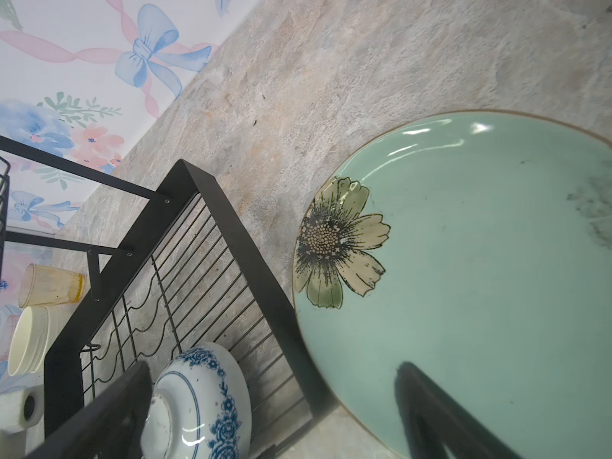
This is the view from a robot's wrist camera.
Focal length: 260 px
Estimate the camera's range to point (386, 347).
Approximately 19.1cm
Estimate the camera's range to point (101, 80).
Approximately 42.9cm
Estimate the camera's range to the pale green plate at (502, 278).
Approximately 17.1cm
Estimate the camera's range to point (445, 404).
Approximately 7.5cm
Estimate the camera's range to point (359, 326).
Approximately 19.8cm
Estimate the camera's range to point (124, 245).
Approximately 34.3cm
